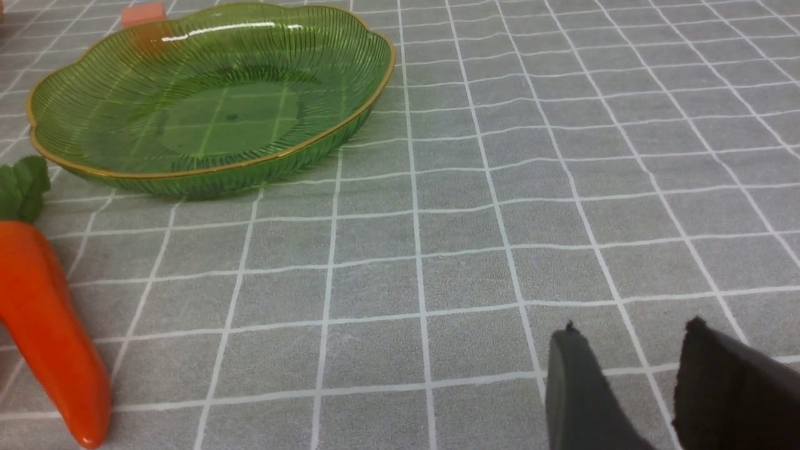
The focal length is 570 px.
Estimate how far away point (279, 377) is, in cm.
25.8
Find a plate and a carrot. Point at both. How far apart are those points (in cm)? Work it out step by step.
Plate: pixel (215, 95), depth ≈ 45.2 cm
Carrot: pixel (54, 342), depth ≈ 24.7 cm
Difference in the image plane ≈ 15.7 cm
Depth difference = 45.2 - 24.7 = 20.5 cm
Distance = √(difference in the image plane² + depth difference²) = √(15.7² + 20.5²) = 25.8 cm
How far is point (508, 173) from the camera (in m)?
0.36
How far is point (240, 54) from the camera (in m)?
0.48
